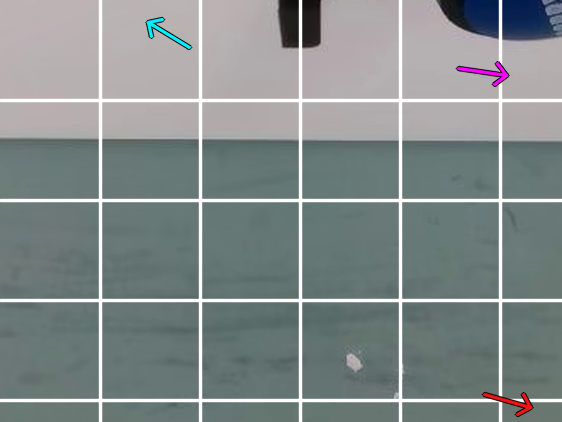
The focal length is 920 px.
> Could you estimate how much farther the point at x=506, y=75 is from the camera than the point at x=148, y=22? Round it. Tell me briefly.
Around 8 cm deeper.
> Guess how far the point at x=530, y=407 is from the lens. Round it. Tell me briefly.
Looks like 50 cm.
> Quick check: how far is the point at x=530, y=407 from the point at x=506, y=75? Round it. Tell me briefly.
Best guess: 18 cm.
